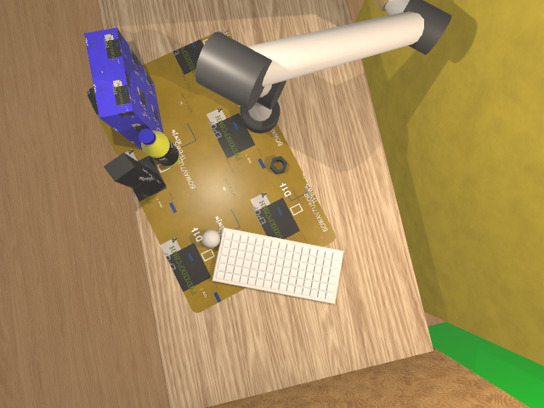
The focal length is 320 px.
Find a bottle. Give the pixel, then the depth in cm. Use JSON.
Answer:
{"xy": [159, 147], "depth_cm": 67.5}

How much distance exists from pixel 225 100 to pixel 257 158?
172 mm

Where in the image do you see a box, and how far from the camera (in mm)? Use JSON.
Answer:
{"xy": [121, 86], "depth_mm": 593}

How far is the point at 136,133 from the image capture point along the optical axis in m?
0.693

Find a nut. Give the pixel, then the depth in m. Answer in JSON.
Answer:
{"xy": [282, 161], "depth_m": 0.804}

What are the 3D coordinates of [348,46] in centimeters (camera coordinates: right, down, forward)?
(12.3, -25.1, 51.5)

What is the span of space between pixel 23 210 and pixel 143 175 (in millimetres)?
1391

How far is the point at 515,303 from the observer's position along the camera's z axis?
71.1 centimetres

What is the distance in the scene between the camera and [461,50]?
28.23 inches

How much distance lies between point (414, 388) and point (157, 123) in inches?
31.55

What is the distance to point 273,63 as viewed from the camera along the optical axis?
17.94 inches

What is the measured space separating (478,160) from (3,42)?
224.4 centimetres

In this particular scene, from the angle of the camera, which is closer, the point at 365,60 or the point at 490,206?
the point at 490,206

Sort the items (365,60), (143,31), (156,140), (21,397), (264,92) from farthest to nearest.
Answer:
1. (21,397)
2. (365,60)
3. (143,31)
4. (156,140)
5. (264,92)

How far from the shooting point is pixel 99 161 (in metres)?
1.667

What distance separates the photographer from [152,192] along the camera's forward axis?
30.72 inches

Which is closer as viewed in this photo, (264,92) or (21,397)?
(264,92)

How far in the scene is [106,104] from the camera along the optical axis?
58.8 centimetres

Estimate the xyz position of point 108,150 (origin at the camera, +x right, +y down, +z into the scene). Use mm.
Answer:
(-848, -275, 1675)

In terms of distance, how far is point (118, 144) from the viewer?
0.803 m
